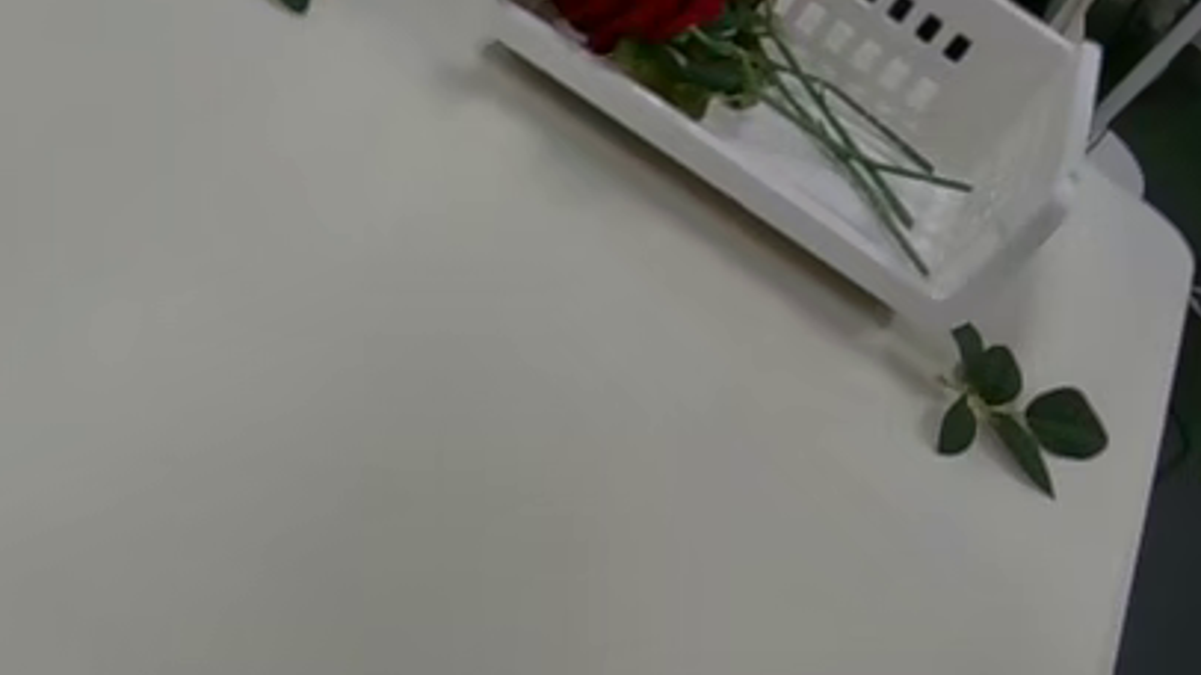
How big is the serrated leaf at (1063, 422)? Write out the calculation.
Physical size ≈ 4.7 cm
Edges: (1045, 391), (1085, 457)
Size in the image = √((1085 - 1045)² + (457 - 391)²) = 77 px
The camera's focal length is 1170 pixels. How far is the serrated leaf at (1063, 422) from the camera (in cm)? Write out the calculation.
Distance from the camera = focal length · physical size / size in the image = 1170 · 4.7 / 77 = 71.4 cm
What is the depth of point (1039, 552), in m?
0.641
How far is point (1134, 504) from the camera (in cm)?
70.3
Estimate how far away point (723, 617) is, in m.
0.525
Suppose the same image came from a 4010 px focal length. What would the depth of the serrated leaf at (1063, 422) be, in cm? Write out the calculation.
Distance from the camera = focal length · physical size / size in the image = 4010 · 4.7 / 77 = 244.8 cm
